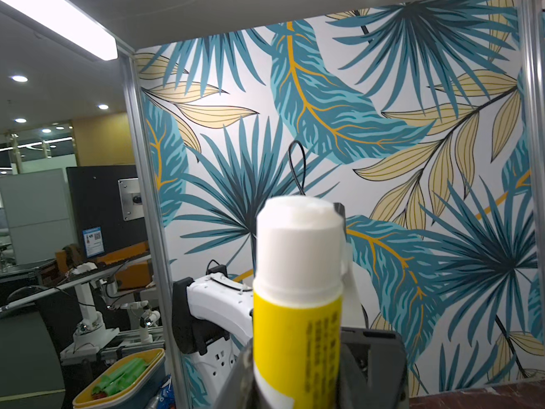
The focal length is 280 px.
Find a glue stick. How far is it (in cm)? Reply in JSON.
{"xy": [298, 287], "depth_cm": 6.8}
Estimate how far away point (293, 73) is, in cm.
70.5
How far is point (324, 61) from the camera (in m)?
0.701
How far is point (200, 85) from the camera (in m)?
0.708
